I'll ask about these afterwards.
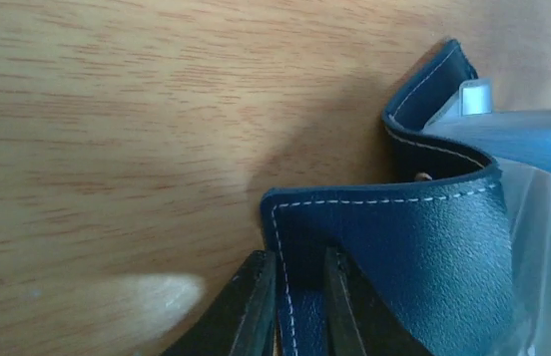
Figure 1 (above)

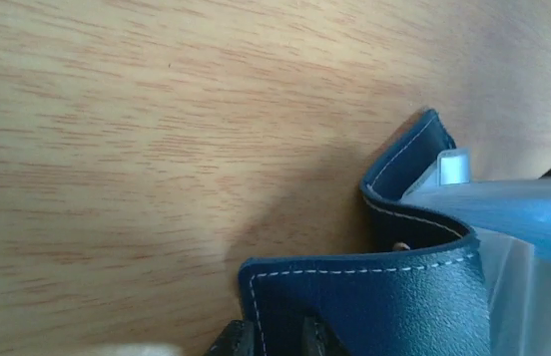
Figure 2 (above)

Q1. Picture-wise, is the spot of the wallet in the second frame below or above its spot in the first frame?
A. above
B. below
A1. B. below

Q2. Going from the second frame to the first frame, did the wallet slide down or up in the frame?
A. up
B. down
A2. A. up

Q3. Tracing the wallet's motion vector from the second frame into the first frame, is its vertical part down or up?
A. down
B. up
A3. B. up

